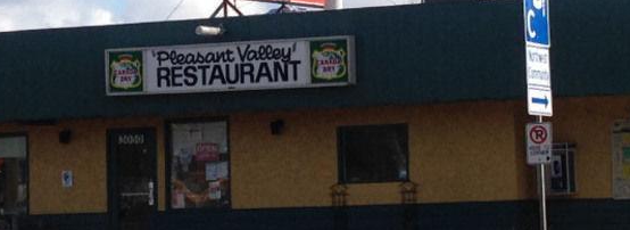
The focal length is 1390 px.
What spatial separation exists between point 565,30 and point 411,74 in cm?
222

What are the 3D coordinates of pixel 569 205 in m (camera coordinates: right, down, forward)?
(3.65, 1.30, 19.89)

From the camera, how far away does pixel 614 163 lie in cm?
1973

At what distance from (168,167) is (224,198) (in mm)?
1055

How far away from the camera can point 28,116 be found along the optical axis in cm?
2137

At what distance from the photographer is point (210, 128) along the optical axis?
2158cm

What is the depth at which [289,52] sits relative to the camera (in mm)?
19903

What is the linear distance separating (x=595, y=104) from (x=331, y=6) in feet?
17.9

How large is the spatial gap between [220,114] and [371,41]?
2.85 metres

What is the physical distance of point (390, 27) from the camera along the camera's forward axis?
1949cm

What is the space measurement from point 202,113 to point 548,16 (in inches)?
217

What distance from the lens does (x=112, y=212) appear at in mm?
22000

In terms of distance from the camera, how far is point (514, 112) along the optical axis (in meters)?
19.8

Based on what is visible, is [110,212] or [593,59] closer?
[593,59]

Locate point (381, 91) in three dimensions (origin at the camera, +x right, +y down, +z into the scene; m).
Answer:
(0.94, -0.33, 19.50)

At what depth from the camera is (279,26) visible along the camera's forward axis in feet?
66.0

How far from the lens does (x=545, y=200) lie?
18286 mm

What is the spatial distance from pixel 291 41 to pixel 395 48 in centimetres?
153

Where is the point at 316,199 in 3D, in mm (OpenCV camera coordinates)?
(26, 1270, 20804)
